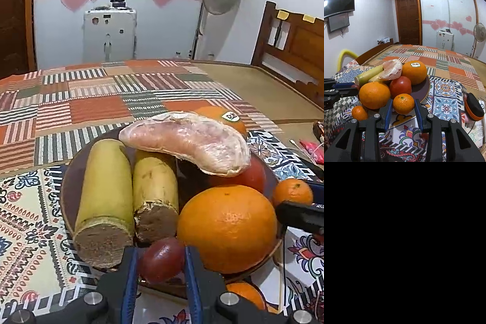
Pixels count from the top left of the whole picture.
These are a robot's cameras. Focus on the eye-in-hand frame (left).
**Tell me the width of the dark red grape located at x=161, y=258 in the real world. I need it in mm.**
26 mm

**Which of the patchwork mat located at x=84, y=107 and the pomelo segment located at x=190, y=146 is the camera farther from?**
The patchwork mat

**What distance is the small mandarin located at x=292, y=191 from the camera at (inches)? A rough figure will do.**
6 in

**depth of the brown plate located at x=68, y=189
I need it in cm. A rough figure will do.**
18 cm

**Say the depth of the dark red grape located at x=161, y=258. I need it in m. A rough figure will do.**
0.11 m

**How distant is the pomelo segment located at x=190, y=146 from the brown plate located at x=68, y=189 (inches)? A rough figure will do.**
4 in

